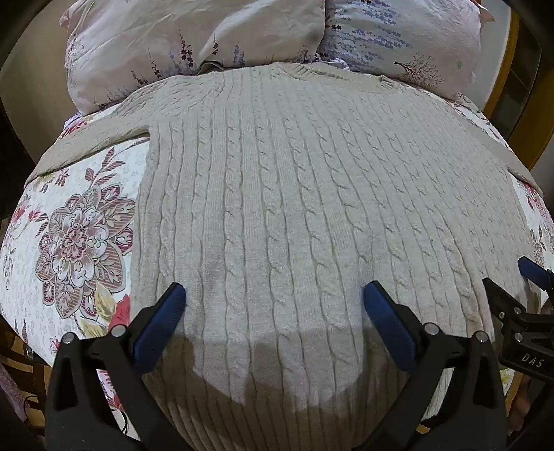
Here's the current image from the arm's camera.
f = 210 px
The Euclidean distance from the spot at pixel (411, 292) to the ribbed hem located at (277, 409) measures 10.4 centimeters.
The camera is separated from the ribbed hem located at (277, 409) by 8.1 centimeters.
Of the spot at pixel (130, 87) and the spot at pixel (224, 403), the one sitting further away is the spot at pixel (130, 87).
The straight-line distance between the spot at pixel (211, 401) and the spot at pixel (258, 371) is 3.3 centimeters.
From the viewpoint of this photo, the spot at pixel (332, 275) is 11.7 centimeters away.
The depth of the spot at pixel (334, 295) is 11.2 centimeters.
